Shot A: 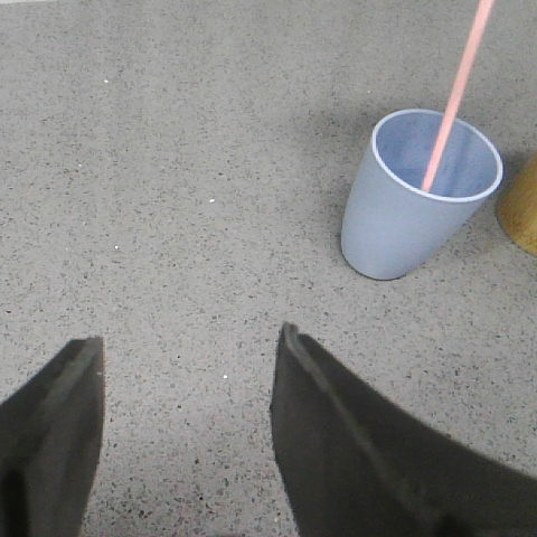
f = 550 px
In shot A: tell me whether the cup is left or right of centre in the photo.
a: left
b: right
b

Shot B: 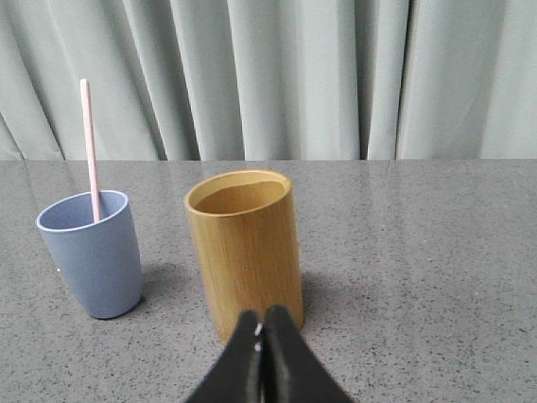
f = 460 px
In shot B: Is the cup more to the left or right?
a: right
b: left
b

